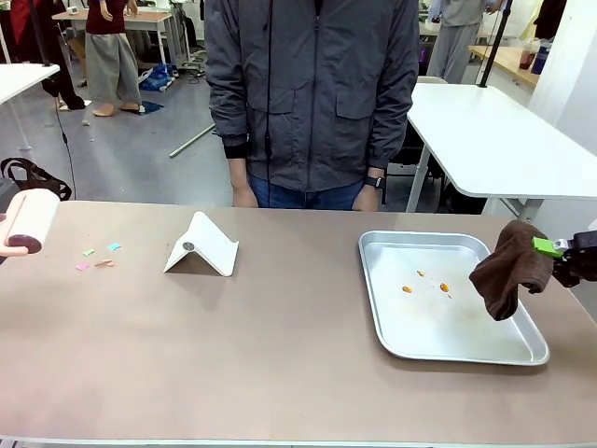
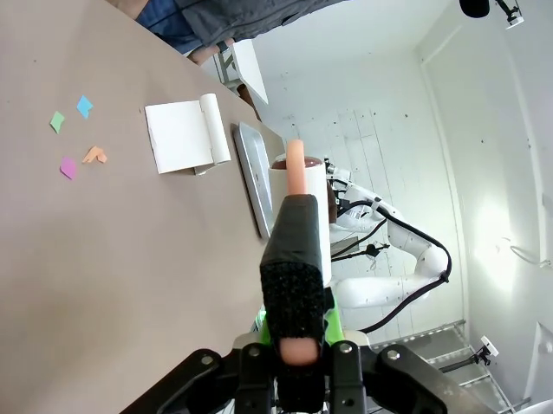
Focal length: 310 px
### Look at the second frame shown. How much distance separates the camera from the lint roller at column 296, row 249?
9.5 centimetres

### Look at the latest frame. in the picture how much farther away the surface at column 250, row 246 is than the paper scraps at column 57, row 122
52.5 centimetres

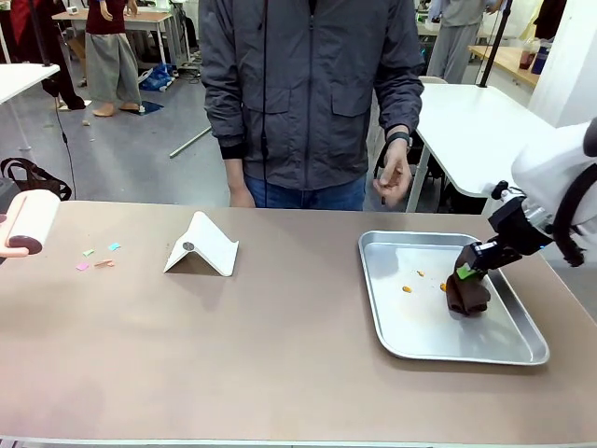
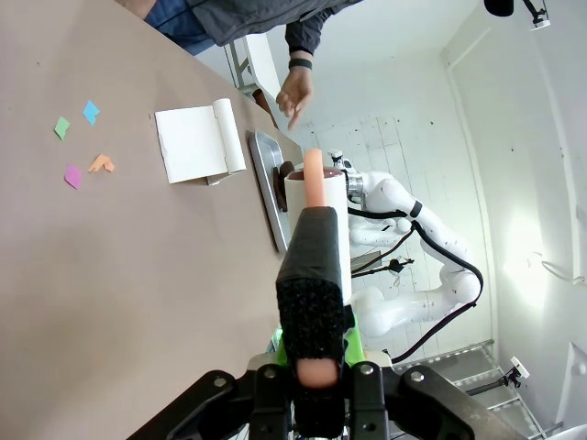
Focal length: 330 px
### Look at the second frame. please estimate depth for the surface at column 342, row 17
271.3 centimetres

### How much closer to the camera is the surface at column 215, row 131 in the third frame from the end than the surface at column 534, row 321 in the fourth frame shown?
209.9 centimetres

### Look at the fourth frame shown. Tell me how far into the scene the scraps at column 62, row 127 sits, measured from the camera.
24.2 centimetres

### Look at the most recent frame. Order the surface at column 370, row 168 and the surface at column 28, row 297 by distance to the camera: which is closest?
The surface at column 28, row 297

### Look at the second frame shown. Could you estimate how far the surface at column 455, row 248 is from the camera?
363.9 centimetres

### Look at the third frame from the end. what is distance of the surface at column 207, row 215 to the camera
55.8 centimetres

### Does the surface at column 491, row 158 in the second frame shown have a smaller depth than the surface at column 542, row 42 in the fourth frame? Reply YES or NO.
NO

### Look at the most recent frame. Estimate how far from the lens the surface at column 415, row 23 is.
272.6 centimetres

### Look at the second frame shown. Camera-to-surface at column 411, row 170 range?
369.8 centimetres

